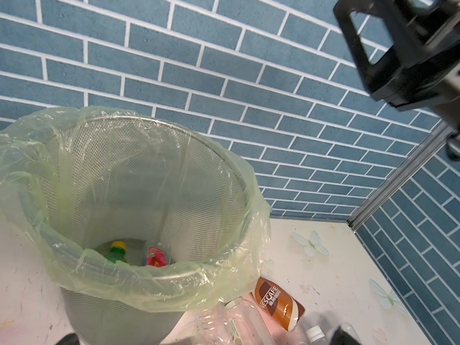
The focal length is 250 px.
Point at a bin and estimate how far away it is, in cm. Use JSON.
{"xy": [126, 274], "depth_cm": 20.2}
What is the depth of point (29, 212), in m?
0.222
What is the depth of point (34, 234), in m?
0.213
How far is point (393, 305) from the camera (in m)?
0.690
